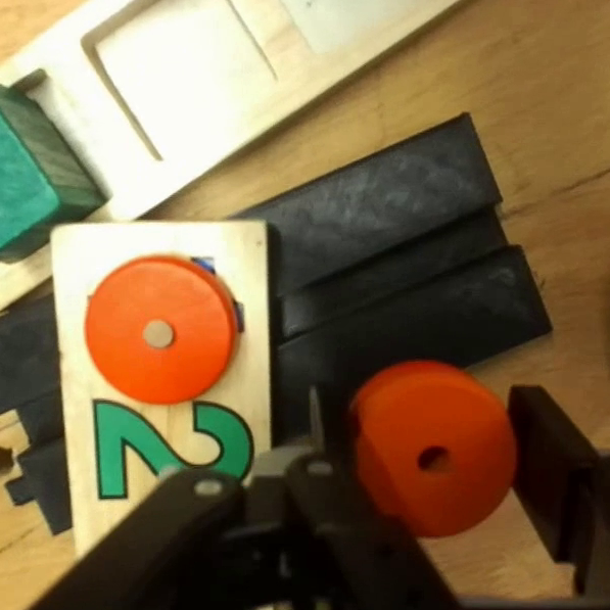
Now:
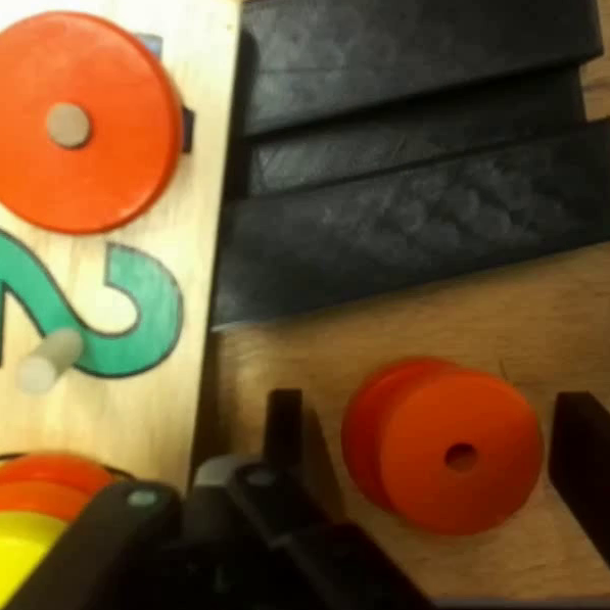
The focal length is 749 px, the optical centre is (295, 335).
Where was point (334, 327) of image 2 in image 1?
hidden
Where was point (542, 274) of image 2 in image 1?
[497, 362]
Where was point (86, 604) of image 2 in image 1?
on the gripper
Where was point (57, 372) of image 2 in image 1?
hidden
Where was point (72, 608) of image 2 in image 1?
on the gripper
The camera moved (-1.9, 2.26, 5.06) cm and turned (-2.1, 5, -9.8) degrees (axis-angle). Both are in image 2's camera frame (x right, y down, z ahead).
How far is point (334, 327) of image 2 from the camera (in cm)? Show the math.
Same point in image 1: hidden, so can't triangulate
Depth by eye ≈ 17.5 cm
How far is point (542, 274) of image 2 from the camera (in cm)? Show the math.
Same point in image 1: (497, 362)
Lens distortion: small
Corrected for the turn = (497, 362) rotated by (2.1, -5, 9.8) degrees = (423, 362)
Shift in x = 423 - 542 = -119 px
Pixels from centre = 423 - 295 = 128 px
Depth = (focal length × move right - pixels from centre × move ahead) / shift = (749 × (-1.9) - 128 × 5.06) / (-119) = (-1423.1 - 647.68) / (-119) = -2070.78 / (-119) = 17.4 cm
